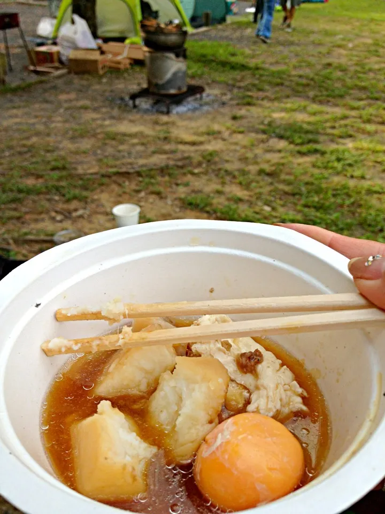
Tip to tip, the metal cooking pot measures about 30 centimeters.
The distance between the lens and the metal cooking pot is 469 centimeters.
